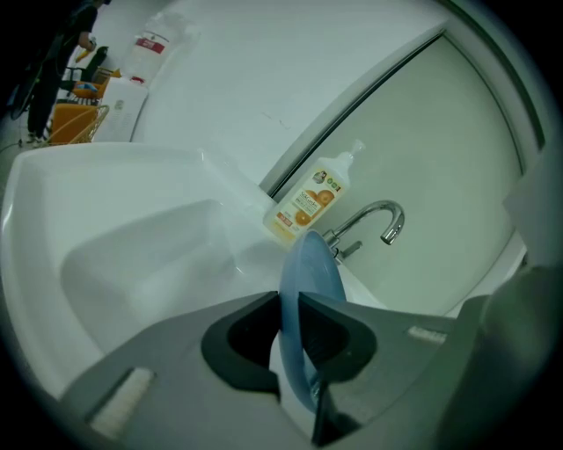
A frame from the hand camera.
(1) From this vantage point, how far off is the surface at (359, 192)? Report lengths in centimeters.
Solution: Roughly 47.4 cm.
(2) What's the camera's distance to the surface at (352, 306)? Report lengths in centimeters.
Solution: Roughly 6.7 cm.
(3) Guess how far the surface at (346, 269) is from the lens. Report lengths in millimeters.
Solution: Roughly 428 mm.
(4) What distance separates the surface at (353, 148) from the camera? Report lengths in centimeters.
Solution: Roughly 26.0 cm.
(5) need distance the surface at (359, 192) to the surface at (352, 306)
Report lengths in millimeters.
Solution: Roughly 514 mm.
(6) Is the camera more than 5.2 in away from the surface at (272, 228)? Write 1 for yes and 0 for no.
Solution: 1
